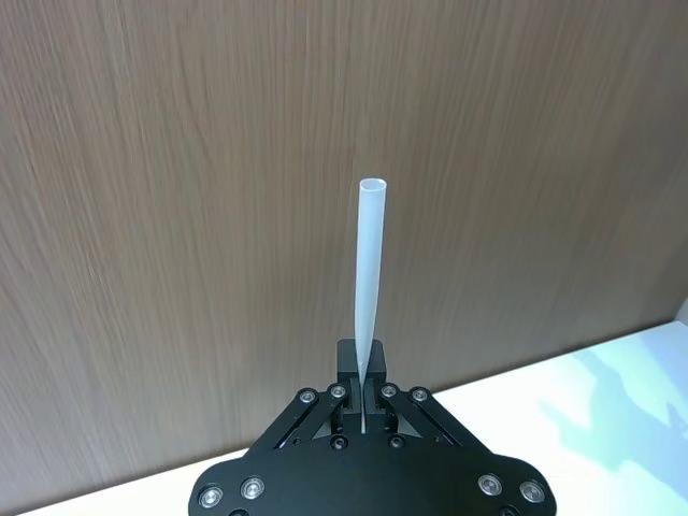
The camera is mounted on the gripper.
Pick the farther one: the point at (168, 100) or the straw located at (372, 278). point at (168, 100)
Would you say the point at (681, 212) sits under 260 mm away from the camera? nope
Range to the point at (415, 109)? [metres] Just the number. 0.297
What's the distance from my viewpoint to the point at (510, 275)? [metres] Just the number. 0.442
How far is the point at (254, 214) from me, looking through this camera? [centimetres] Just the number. 29.3
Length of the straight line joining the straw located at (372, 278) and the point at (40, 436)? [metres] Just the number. 0.334
